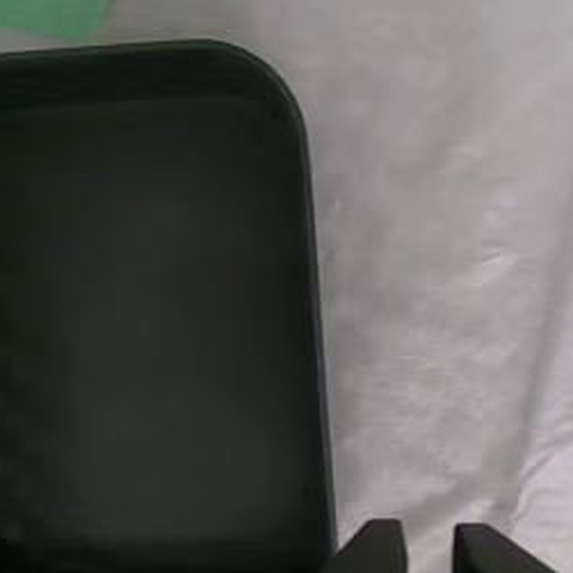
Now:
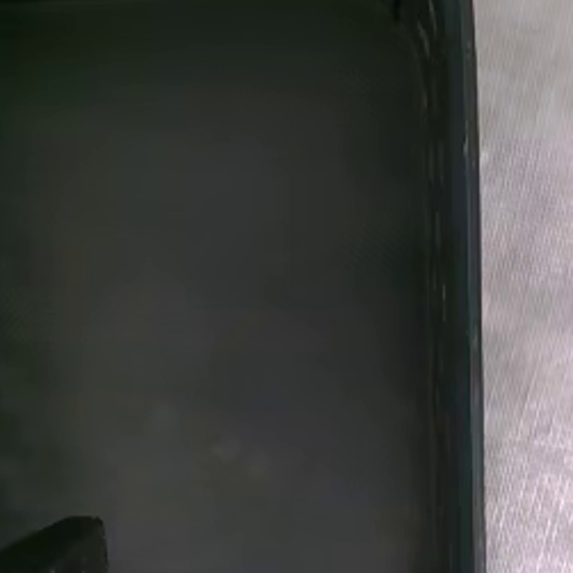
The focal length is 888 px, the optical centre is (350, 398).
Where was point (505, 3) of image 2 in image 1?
[345, 108]
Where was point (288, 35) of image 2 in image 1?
[206, 129]
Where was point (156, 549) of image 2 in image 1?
[128, 474]
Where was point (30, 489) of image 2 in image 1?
[39, 436]
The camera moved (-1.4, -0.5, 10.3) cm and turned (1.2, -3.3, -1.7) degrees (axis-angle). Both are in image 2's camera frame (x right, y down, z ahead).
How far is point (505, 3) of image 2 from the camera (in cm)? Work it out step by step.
Same point in image 1: (345, 108)
Lens distortion: small
Corrected for the turn = (345, 108) rotated by (-1.2, 3.3, 1.7) degrees = (404, 129)
Parallax in y = 129 - 3 = 126 px
Pixels from centre = 129 - 398 = -269 px
Depth = (focal length × move down - pixels from centre × move ahead) / parallax = (888 × (-0.5) - (-269) × 10.3) / 126 = (-444 - (-2770.7)) / 126 = 2326.7 / 126 = 18.5 cm
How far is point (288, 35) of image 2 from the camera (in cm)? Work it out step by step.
Same point in image 1: (206, 129)
Lens distortion: small
Corrected for the turn = (206, 129) rotated by (-1.2, 3.3, 1.7) degrees = (266, 148)
Parallax in y = 148 - 35 = 113 px
Pixels from centre = 148 - 398 = -250 px
Depth = (focal length × move down - pixels from centre × move ahead) / parallax = (888 × (-0.5) - (-250) × 10.3) / 113 = (-444 - (-2575)) / 113 = 2131 / 113 = 18.9 cm
